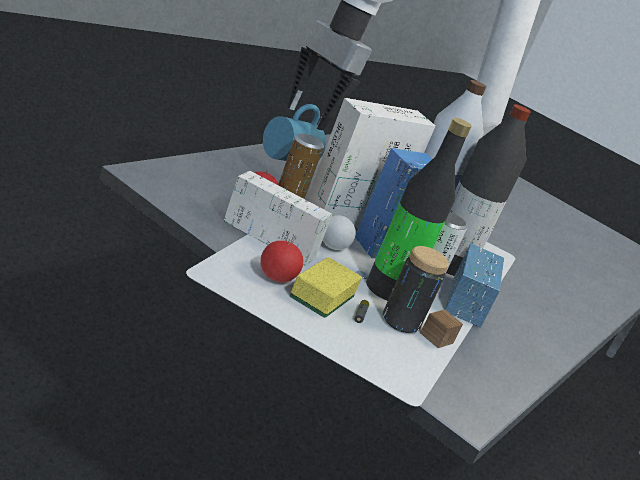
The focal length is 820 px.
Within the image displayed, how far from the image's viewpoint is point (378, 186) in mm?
1406

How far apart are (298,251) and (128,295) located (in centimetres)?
112.7

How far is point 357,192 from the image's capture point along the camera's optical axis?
143.3cm

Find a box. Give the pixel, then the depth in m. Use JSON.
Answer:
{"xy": [276, 215], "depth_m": 1.301}

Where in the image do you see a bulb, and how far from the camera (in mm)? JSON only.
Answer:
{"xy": [339, 233], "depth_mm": 1355}

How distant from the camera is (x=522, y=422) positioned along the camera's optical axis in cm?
233.5

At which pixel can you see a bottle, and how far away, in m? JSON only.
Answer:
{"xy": [419, 211], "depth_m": 1.229}

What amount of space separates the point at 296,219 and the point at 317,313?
0.172 meters

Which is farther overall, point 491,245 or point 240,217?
point 491,245

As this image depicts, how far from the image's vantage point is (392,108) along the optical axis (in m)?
1.427

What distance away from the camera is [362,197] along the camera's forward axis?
1.444 meters

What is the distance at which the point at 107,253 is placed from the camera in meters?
2.373

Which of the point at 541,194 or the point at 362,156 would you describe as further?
the point at 541,194

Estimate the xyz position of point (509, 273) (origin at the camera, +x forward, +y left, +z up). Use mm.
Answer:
(1552, -359, -63)

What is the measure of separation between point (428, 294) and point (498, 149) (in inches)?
12.34

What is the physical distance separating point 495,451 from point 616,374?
0.816 metres

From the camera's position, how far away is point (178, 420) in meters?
1.872

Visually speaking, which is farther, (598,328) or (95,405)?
(95,405)

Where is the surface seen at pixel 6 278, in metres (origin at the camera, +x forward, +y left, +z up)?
(2.113, 0.808, -0.099)

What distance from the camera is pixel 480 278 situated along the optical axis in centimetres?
130.7

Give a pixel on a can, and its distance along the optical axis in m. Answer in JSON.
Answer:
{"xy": [301, 164], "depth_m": 1.412}
